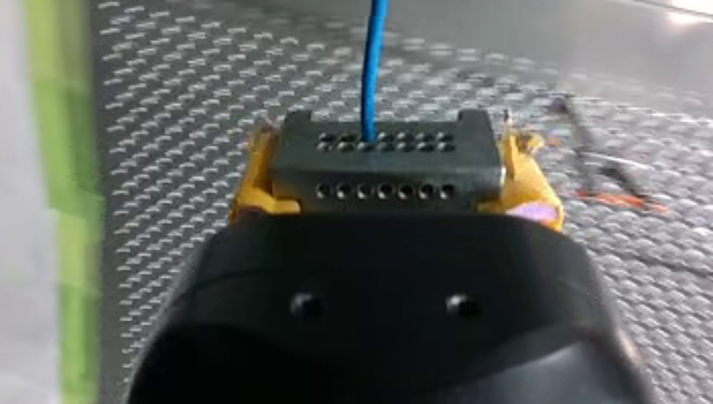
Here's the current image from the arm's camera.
<question>Tell me the distance between pixel column 214, row 31 and pixel column 403, row 84. Answer in m. Roughly is fine. Number only.</question>
<answer>0.15</answer>
<question>Quick sanity check: pixel column 616, row 59 more than 0.2 meters out from the camera? Answer yes or no.</question>
<answer>Yes</answer>
<question>From where this photo was taken, how far away is pixel column 214, row 31 (m)? Roughly is fine. Number only.</question>
<answer>0.46</answer>
